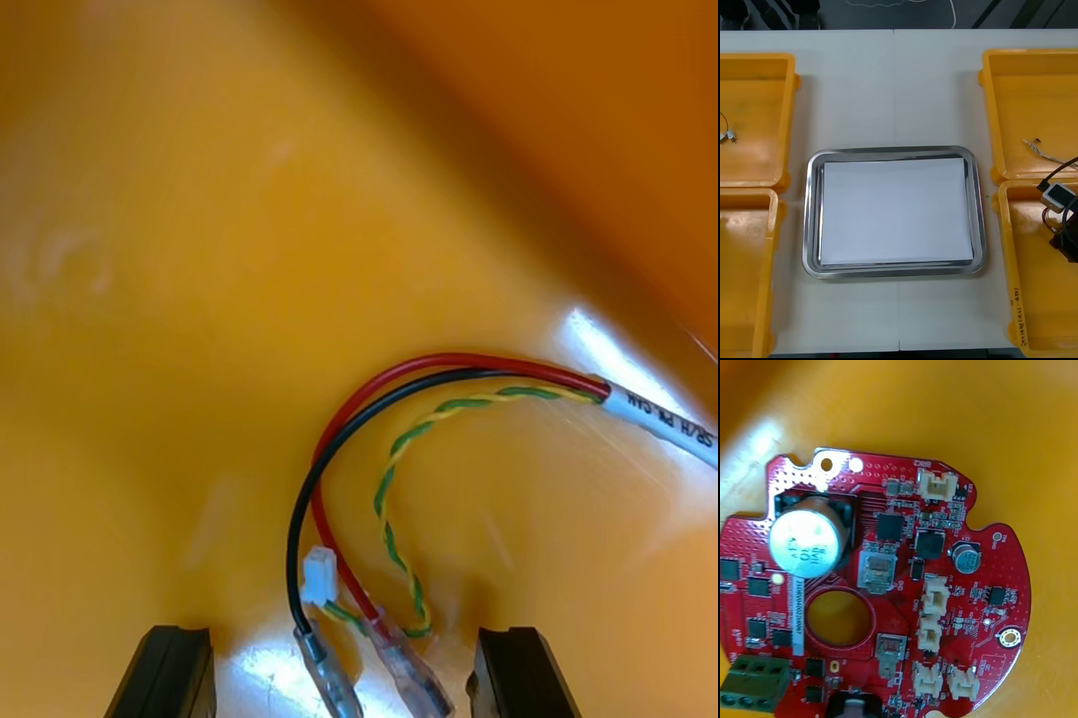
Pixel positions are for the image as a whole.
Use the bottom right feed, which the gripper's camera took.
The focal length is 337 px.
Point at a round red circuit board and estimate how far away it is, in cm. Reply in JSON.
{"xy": [903, 595], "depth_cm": 9.1}
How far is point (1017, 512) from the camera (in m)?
0.10
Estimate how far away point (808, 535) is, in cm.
7.2
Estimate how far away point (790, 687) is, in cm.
10.4
